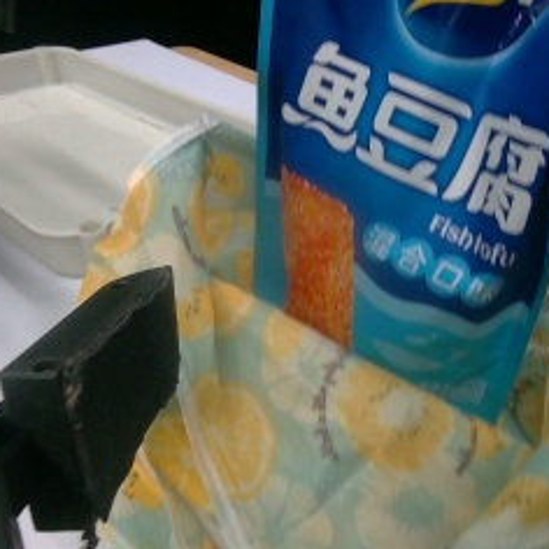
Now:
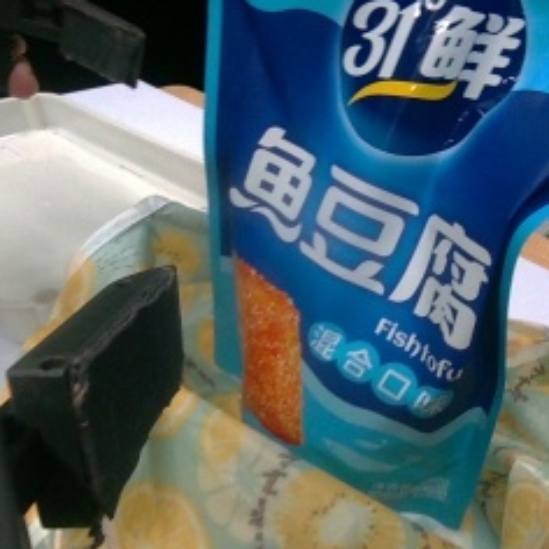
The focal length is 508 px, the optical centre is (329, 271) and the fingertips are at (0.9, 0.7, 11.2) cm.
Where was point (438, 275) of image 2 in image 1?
[493, 169]
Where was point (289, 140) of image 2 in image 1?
[343, 54]
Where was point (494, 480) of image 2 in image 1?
[523, 386]
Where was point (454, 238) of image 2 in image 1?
[510, 130]
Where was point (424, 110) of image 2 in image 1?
[481, 15]
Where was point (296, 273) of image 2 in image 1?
[350, 180]
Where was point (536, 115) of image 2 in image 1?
out of view
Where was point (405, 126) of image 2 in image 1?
[463, 31]
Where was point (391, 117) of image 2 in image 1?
[448, 24]
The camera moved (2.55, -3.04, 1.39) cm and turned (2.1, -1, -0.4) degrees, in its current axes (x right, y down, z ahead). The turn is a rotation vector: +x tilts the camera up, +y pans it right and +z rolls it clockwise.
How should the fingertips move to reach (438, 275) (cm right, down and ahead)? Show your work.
In image 1: (493, 169)
Lens distortion: small
With the camera's turn undone = (493, 169) rotated by (-2.1, 1, 0.4) degrees = (502, 189)
Shift in y = 189 - 275 = -86 px
Pixels from centre = 189 - 271 = -82 px
Depth = (focal length · move down - pixels from centre · move ahead) / shift = (508 · (-3.04) - (-82) · 1.39) / (-86) = (-1544.32 - (-113.98)) / (-86) = -1430.34 / (-86) = 16.6 cm
Right of the camera = (x - centre x) · depth / focal length = (438 - 329) · 16.6 / 508 = 3.6 cm
Down from the camera = (y - centre y) · depth / focal length = (275 - 271) · 16.6 / 508 = 0.1 cm
From the fingertips = (right, down, depth) - fingertips = (3.6, 0.1, 16.6) - (0.9, 0.7, 11.2) = (2.7, -0.6, 5.4) cm
Between the fingers? no
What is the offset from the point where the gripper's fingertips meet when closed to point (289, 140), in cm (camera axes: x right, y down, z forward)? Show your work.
In image 1: (343, 54)
Lens distortion: small
With the camera's turn undone = (343, 54) rotated by (-2.1, 1, 0.4) degrees = (353, 76)
Shift in x = 353 - 289 = 64 px
Pixels from centre = 353 - 329 = 24 px
Depth = (focal length · move right - pixels from centre · move ahead) / shift = (508 · 2.55 - 24 · 1.39) / 64 = (1295.4 - 33.36) / 64 = 1262.04 / 64 = 19.7 cm
Right of the camera = (x - centre x) · depth / focal length = (289 - 329) · 19.7 / 508 = -1.6 cm
Down from the camera = (y - centre y) · depth / focal length = (140 - 271) · 19.7 / 508 = -5.1 cm
From the fingertips = (right, down, depth) - fingertips = (-1.6, -5.1, 19.7) - (0.9, 0.7, 11.2) = (-2.5, -5.8, 8.5) cm
Between the fingers? no
